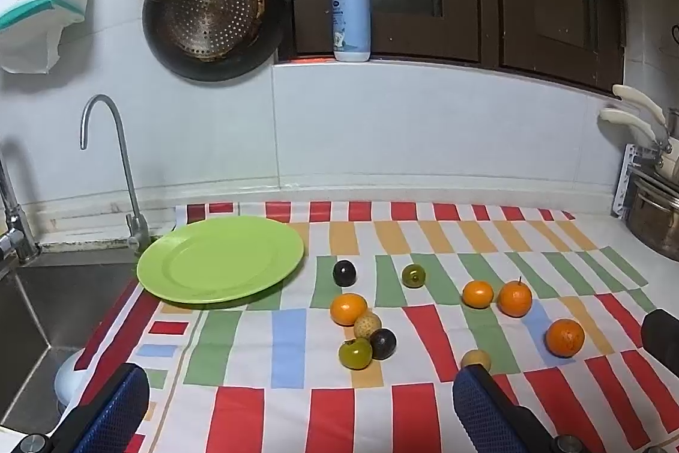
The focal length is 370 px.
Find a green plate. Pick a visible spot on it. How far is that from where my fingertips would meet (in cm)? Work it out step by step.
Where the fingertips would meet: at (300, 357), depth ≈ 13.1 cm
Green plate: at (223, 258), depth ≈ 48.3 cm
Ahead = object depth - fingertip depth = 48.3 - 13.1 = 35.2 cm
Right of the fingertips ≈ -10.3 cm
Down from the fingertips ≈ -3.9 cm
Straight-line distance = √(ahead² + right² + down²) = √(35.2² + (-10.3)² + (-3.9)²) = 36.9 cm
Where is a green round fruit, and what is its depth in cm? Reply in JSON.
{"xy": [356, 351], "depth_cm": 30.3}
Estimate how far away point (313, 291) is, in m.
0.418
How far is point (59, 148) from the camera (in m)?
0.561
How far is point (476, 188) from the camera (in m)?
0.584
